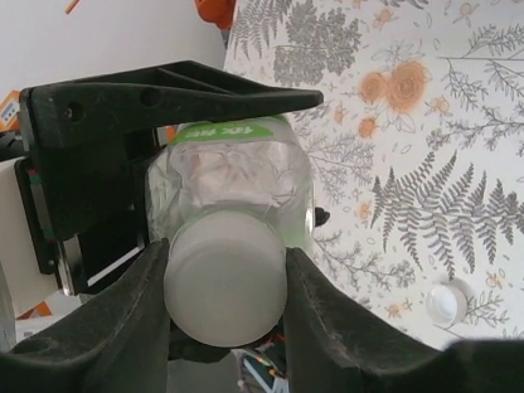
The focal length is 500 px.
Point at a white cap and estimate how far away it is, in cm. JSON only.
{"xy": [226, 271], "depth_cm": 12.3}
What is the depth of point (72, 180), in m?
0.201
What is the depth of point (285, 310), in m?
0.134
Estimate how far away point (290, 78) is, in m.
0.600
